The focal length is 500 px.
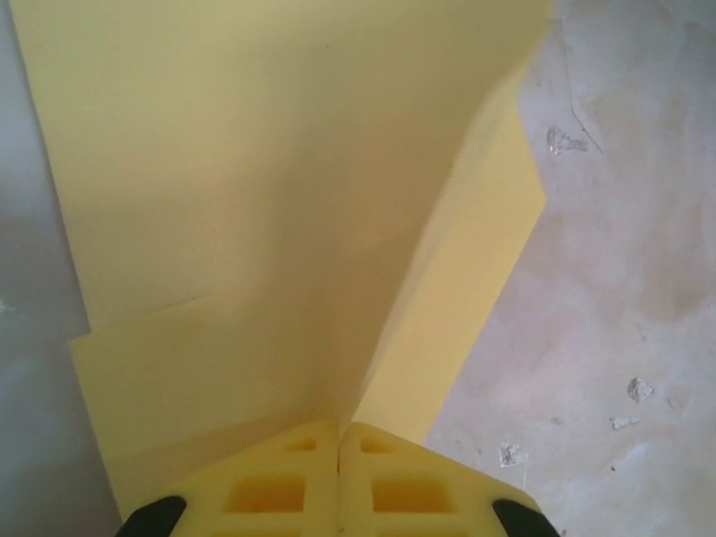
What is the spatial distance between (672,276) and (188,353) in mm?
135

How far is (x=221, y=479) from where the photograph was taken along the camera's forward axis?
2.67 inches

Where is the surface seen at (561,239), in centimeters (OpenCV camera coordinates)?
(5.1, -0.7, 12.8)

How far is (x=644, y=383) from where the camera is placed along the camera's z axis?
0.461 feet

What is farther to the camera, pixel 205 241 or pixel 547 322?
pixel 547 322

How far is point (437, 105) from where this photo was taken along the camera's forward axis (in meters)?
0.112

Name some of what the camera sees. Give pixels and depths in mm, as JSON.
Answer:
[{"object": "marbled bench", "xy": [621, 273], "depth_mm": 137}]

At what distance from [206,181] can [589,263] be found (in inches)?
3.88

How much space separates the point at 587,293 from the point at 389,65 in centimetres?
7.7

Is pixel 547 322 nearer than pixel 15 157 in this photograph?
No

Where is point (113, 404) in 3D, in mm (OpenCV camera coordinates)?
(-42, 23, 82)

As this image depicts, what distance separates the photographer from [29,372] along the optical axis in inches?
3.03

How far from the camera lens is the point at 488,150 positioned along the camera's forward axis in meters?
0.118

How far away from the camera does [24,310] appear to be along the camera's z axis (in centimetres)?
7.7

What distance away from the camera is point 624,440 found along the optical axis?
0.137m

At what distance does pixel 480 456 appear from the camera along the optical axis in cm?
11.6

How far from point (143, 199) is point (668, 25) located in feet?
0.507

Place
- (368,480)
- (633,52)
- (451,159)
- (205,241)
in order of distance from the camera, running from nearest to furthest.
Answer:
(368,480) → (205,241) → (451,159) → (633,52)
